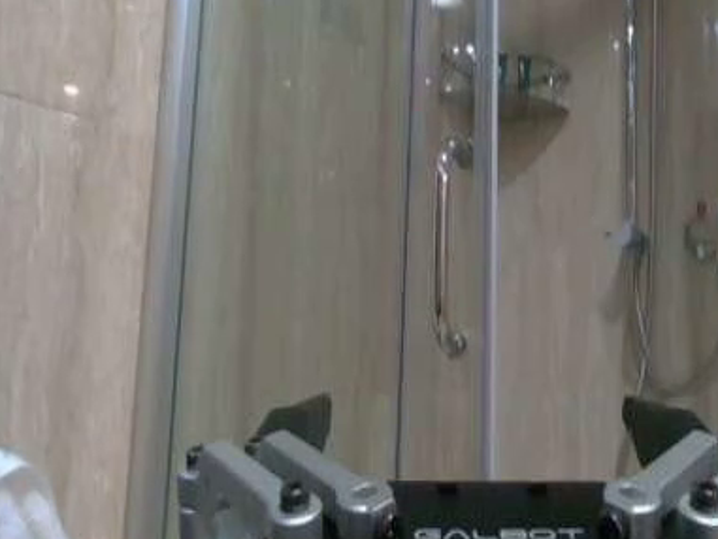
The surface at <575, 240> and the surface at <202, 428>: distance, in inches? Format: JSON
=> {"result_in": 34.2}
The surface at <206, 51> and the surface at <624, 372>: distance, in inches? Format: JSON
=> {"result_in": 36.2}
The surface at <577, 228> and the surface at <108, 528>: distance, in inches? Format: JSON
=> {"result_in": 38.5}
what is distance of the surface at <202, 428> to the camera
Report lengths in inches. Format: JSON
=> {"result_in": 31.0}
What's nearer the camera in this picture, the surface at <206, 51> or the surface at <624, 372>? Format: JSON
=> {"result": "surface at <206, 51>"}
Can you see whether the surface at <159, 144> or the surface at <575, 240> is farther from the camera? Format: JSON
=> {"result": "surface at <575, 240>"}
